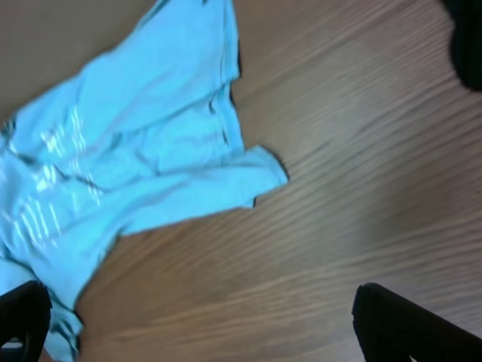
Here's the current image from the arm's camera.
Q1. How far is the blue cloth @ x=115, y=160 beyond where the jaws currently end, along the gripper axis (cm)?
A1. Close to 37.0cm.

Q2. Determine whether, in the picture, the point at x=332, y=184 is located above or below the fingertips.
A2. In the picture, the point at x=332, y=184 is above the fingertips.

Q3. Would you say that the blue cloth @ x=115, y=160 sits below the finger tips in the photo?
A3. No.

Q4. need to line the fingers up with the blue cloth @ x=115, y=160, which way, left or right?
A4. Confirmed: left.

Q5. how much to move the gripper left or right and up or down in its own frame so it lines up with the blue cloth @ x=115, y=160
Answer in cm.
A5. Move 12.6cm to the left and 10.0cm down.

